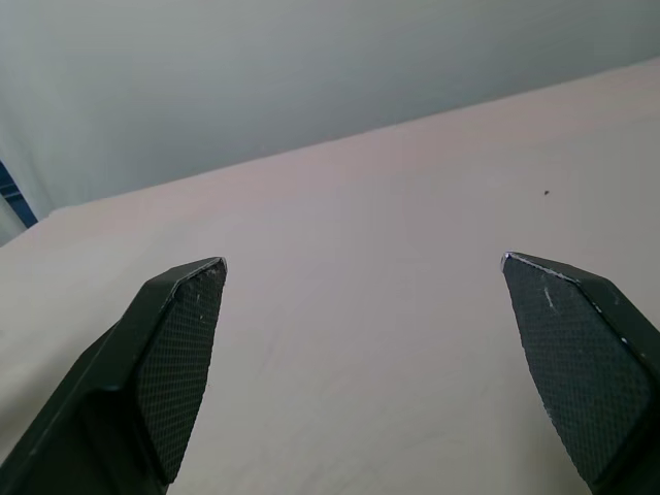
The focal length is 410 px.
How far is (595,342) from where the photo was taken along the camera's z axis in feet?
0.222

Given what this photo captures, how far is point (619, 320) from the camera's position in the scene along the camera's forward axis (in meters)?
0.066

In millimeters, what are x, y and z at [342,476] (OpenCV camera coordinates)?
(7, 98, 173)

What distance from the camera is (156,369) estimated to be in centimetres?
6.4

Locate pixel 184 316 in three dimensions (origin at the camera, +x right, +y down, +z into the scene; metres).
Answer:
(-0.026, 0.013, 0.075)

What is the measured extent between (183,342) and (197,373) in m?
0.010

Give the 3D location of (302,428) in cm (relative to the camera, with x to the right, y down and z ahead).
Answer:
(-1.2, 8.9, 19.9)

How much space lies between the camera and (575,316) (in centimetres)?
7.3

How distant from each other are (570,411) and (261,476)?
0.493 feet

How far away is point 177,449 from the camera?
7.1cm

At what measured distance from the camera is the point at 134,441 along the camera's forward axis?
0.205ft

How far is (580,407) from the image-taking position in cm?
7.2

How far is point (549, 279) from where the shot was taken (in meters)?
0.082

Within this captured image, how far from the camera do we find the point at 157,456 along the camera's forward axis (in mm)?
65

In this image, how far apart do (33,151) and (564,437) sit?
1235mm
